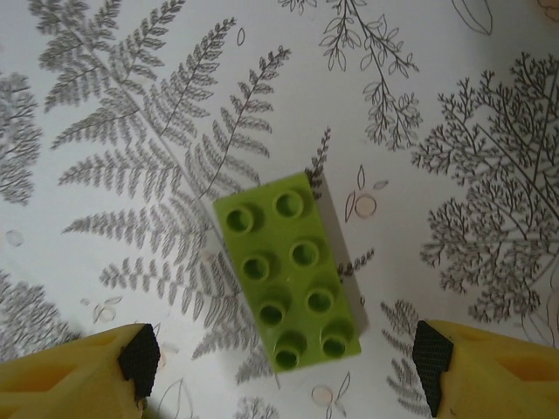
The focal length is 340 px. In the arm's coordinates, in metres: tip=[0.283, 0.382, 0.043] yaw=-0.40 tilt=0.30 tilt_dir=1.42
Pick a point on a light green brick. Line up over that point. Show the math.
Light green brick: pixel (288, 271)
Where the gripper would land: (289, 310)
Offset right in the picture ≈ 0.000 m
Offset up in the picture ≈ 0.014 m
Picture right, in the arm's axes = (cos(yaw), sin(yaw)) = (cos(-0.40), sin(-0.40)) = (0.921, -0.389)
Picture up, in the arm's axes = (-sin(yaw), cos(yaw)) = (0.389, 0.921)
Move = offset right × picture right + offset up × picture up = 0.000 × (0.921, -0.389) + 0.014 × (0.389, 0.921) = (0.005, 0.013) m
Target = tip + move = (0.283, 0.382) + (0.005, 0.013) = (0.288, 0.395) m
Distance to move = √(0.005² + 0.013²) = 0.014 m
Lined up already (within 0.02 m)? 0.014 < 0.02, so yes
